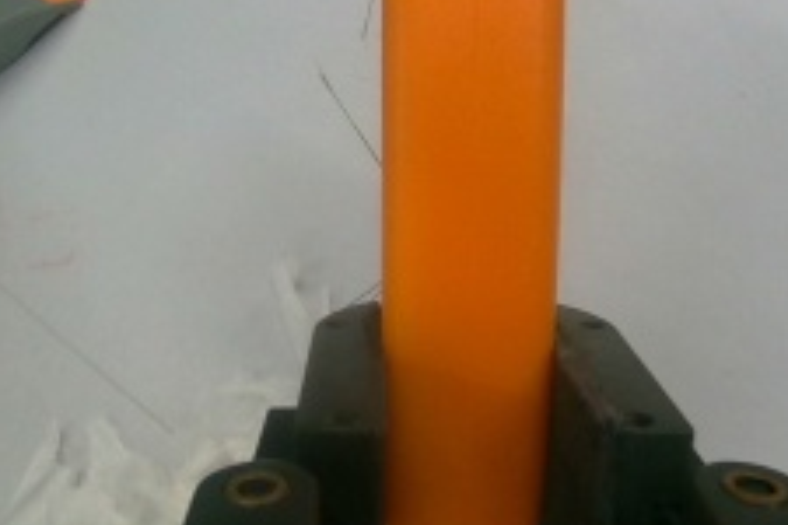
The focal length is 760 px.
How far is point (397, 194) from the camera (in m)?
0.090
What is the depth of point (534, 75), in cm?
8.6
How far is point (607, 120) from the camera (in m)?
0.255
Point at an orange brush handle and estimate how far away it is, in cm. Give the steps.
Position in the image: (474, 169)
Opposite edges: (383, 324), (555, 326)
Span in the image = √((555 - 383)² + (326 - 324)²) = 172 px
Real span ≈ 2.1 cm
Depth = focal length · real span / span in the image = 760 · 2.1 / 172 = 9.3 cm
